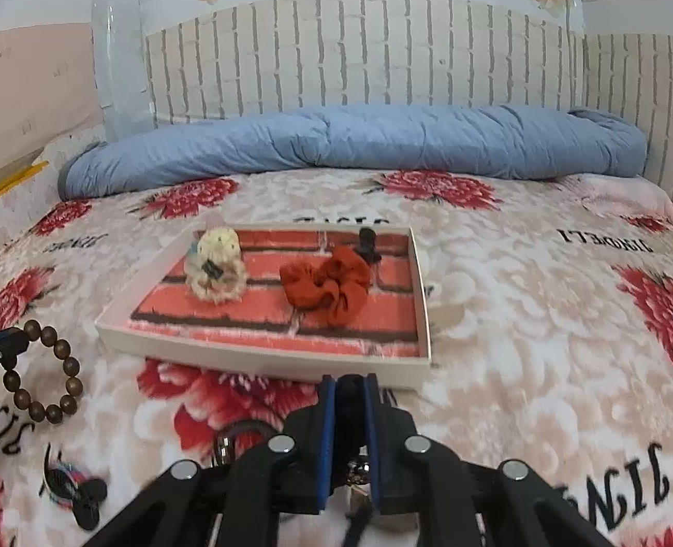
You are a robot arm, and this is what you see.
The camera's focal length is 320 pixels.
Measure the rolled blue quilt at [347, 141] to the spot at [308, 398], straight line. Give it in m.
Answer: 0.683 metres
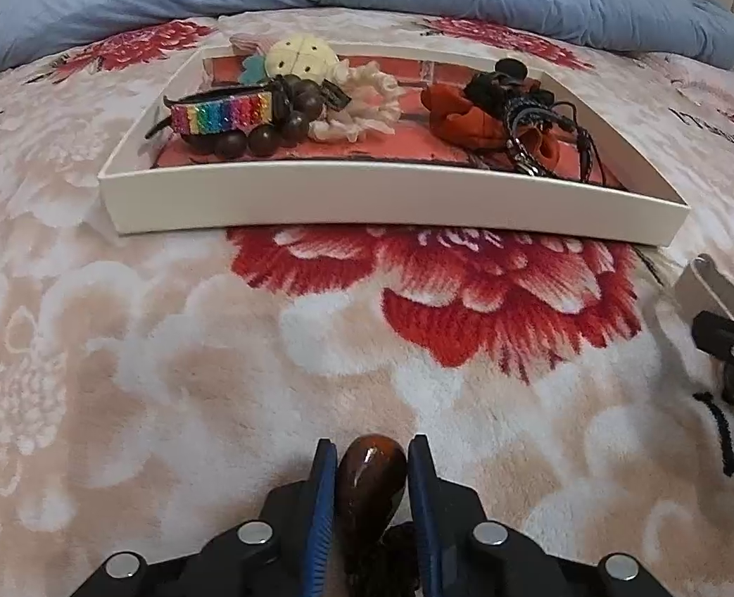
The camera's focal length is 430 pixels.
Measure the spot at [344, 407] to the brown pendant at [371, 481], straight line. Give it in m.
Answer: 0.039 metres
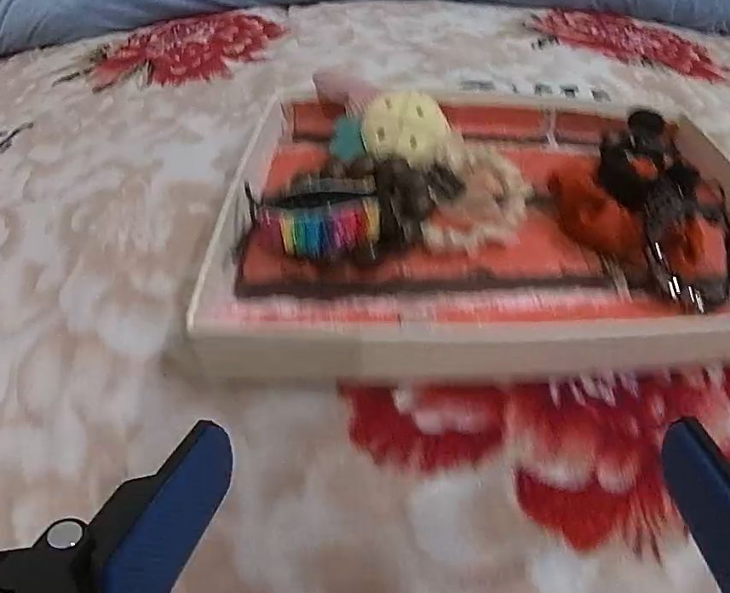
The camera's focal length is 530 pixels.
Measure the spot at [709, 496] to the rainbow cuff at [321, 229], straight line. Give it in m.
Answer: 0.202 metres
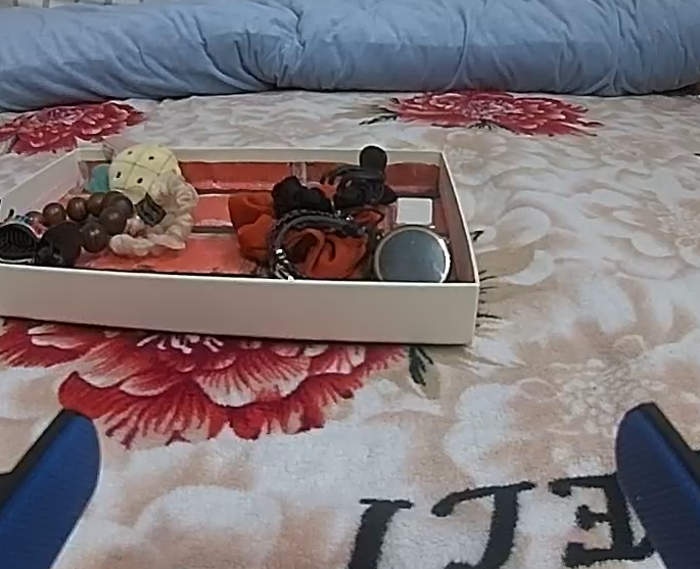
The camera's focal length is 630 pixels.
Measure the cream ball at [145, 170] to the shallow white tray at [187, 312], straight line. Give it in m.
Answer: 0.184 metres
